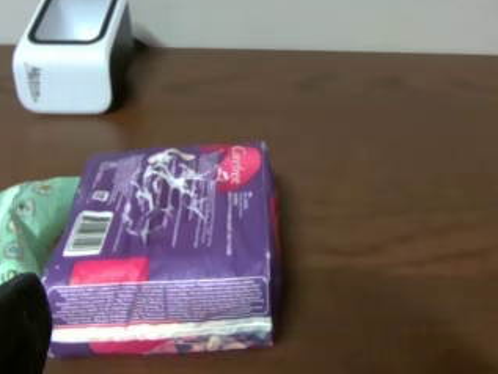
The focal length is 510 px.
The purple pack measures 111 millimeters across.
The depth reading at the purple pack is 245 millimeters.
